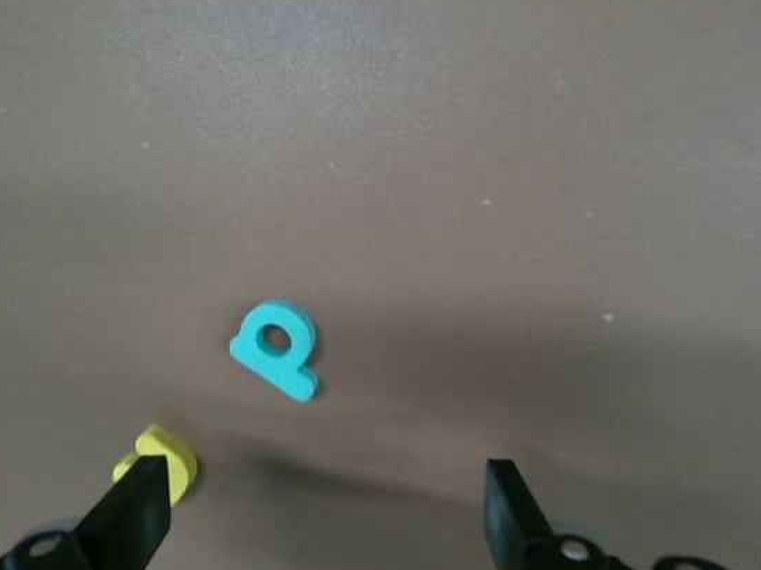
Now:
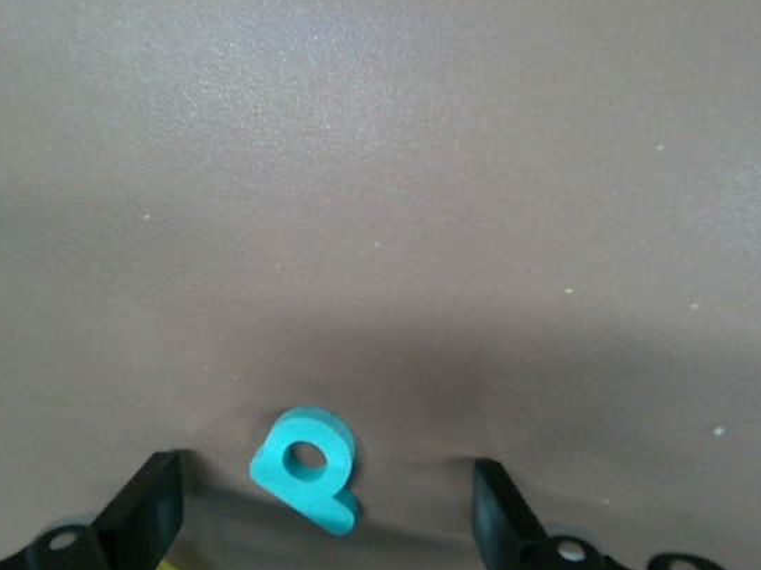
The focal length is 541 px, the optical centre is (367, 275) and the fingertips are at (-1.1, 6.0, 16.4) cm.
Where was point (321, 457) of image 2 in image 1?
[288, 341]
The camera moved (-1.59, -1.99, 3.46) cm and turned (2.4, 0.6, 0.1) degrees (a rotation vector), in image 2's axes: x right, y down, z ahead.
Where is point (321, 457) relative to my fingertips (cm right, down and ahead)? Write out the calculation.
In image 1: (288, 341)
Lens distortion: small
With the camera's turn undone = (288, 341) rotated by (-2.4, -0.6, -0.1) degrees = (282, 364)
Shift in y = 364 − 457 = -93 px
Pixels from centre = 364 − 275 = 89 px
Depth = (focal length × move down − pixels from centre × move ahead) / shift = (541 × (-1.99) − 89 × 3.46) / (-93) = (-1076.59 − 307.94) / (-93) = -1384.53 / (-93) = 14.9 cm
Right of the camera = (x − centre x) × depth / focal length = (321 − 367) × 14.9 / 541 = -1.3 cm
Down from the camera = (y − centre y) × depth / focal length = (457 − 275) × 14.9 / 541 = 5.0 cm
From the fingertips = (right, down, depth) − fingertips = (-1.3, 5.0, 14.9) − (-1.1, 6.0, 16.4) = (-0.2, -1.0, -1.5) cm
Between the fingers? maybe
